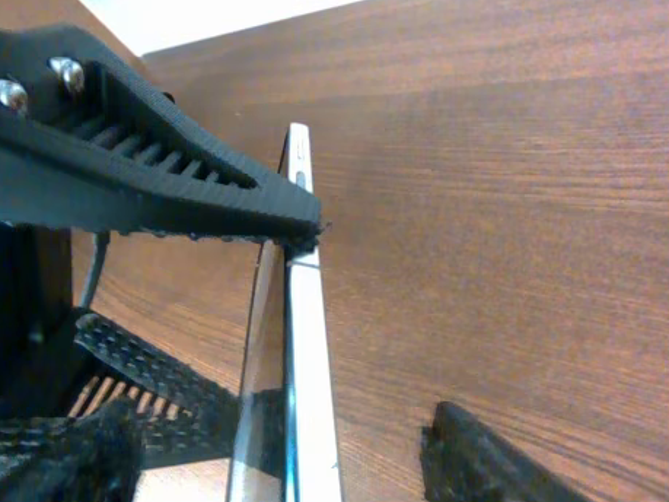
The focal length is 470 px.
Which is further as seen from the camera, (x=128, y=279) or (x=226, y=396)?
(x=128, y=279)

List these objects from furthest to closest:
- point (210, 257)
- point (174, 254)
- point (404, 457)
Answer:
point (174, 254) > point (210, 257) > point (404, 457)

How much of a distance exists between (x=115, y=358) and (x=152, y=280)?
0.345m

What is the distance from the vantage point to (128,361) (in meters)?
0.147

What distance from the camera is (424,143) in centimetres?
38.6

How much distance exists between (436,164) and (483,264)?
9.7 centimetres

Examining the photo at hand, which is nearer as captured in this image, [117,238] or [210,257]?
[210,257]

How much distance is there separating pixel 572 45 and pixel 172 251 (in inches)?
15.44

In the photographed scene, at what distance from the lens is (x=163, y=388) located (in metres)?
0.142

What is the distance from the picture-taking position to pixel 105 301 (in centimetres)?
49.5

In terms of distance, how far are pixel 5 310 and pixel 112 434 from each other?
0.252 feet

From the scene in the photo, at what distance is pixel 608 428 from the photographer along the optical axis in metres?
0.237

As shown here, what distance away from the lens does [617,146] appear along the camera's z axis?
1.012 ft

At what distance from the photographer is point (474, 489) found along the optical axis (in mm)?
75

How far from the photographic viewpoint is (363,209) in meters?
0.383

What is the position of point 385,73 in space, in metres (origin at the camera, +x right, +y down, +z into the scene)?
(0.047, -0.169, 0.456)

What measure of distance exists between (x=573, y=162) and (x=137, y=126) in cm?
29.3

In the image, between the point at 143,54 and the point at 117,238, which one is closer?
the point at 117,238

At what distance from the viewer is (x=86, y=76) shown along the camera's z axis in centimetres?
9.5

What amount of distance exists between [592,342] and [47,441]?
253 mm

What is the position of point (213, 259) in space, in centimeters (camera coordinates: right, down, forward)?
(-11.6, 0.8, 44.2)

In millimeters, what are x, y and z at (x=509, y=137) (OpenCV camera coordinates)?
(124, -81, 351)

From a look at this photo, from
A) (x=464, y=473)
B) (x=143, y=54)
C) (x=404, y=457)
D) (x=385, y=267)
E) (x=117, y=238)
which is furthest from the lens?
(x=143, y=54)
